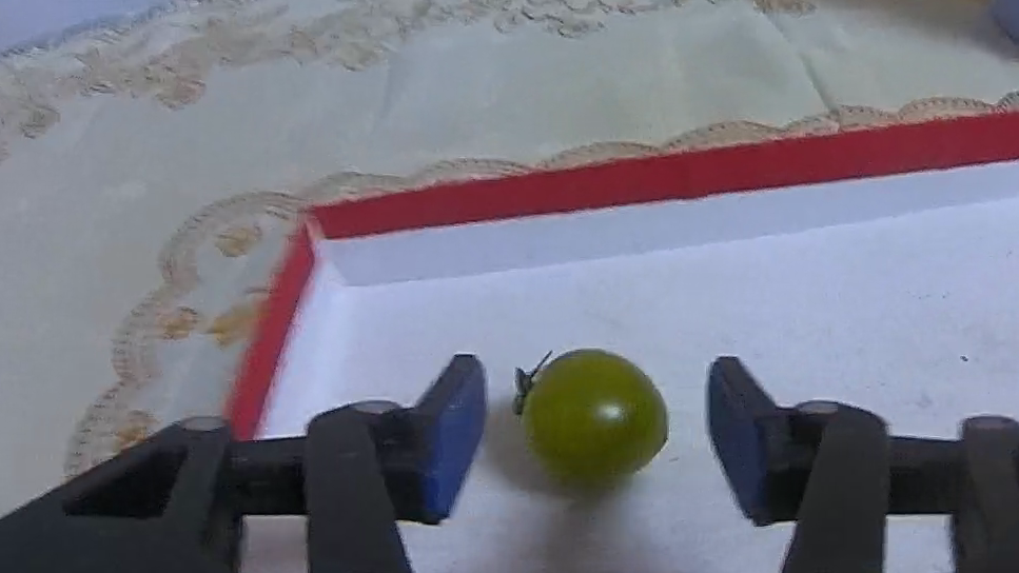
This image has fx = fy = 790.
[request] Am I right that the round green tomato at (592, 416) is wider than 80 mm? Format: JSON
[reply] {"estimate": false}
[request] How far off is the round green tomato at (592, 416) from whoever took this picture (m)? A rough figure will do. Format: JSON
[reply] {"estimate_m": 0.18}
